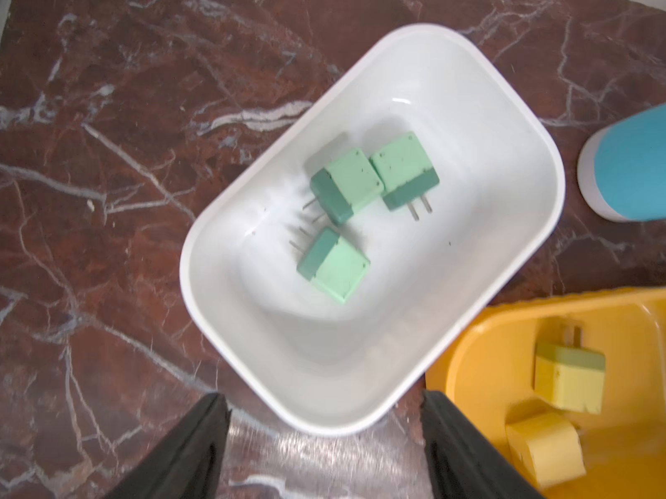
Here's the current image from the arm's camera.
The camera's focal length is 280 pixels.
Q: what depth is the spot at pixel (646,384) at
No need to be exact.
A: 26 centimeters.
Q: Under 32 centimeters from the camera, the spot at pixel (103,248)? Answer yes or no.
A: Yes.
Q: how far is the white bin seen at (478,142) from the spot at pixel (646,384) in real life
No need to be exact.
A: 26 centimeters.
